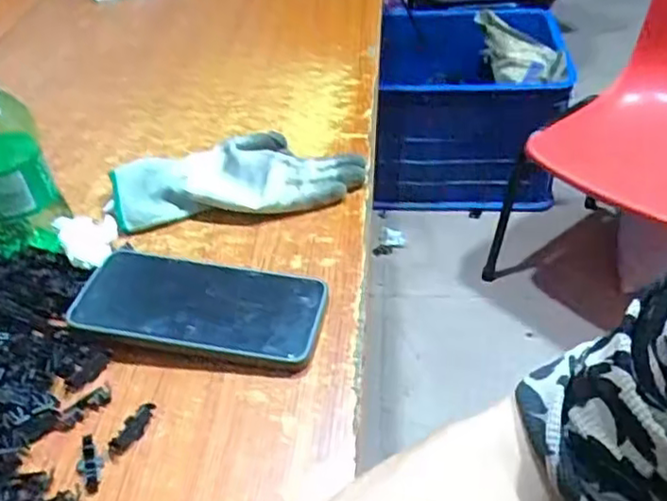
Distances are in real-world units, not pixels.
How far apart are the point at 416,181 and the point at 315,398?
1218 millimetres

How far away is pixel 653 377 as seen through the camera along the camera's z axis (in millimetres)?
270

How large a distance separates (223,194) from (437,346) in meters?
0.808

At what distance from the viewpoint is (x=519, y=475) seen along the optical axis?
0.319 metres

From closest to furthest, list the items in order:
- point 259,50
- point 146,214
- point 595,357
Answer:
1. point 595,357
2. point 146,214
3. point 259,50

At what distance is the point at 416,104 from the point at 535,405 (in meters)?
1.215

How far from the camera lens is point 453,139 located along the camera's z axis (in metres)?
1.515

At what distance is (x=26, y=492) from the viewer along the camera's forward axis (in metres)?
0.362

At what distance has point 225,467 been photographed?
372 millimetres

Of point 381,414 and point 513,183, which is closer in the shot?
point 381,414

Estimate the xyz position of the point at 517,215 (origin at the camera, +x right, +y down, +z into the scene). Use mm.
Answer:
(441, -85, 1589)

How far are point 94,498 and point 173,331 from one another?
0.112 metres

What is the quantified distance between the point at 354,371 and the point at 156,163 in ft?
0.934

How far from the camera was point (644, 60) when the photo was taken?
4.072 feet

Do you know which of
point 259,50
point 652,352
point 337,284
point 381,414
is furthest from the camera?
point 381,414

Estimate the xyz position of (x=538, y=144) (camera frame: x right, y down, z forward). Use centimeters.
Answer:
(38.2, -19.7, 123.0)

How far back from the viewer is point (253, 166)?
56.2 centimetres

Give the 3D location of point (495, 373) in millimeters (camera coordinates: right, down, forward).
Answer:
(304, 232, 1244)

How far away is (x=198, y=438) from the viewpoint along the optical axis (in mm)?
386

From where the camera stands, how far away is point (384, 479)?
1.050ft

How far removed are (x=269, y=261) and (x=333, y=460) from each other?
18.6cm

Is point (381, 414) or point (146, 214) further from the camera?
point (381, 414)
